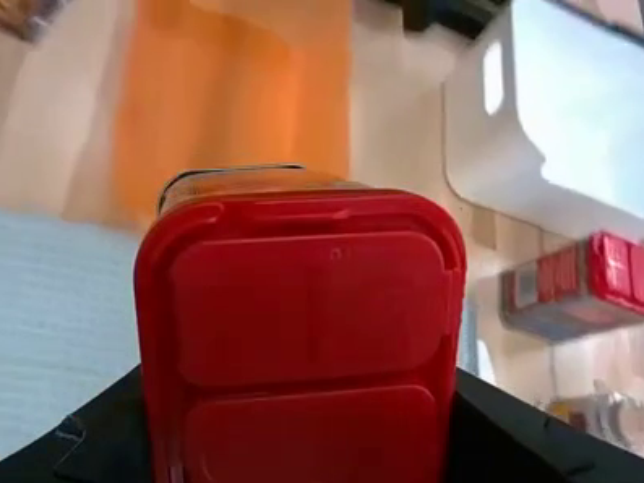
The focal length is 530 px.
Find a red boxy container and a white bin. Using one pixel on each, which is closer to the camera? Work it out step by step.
Red boxy container: at (304, 266), depth ≈ 7.2 cm
White bin: at (570, 102), depth ≈ 46.7 cm
Comparison: 7.2 < 46.7
Closer to the camera: red boxy container
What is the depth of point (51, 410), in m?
0.260
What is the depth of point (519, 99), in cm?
33.9
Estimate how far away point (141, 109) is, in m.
0.332
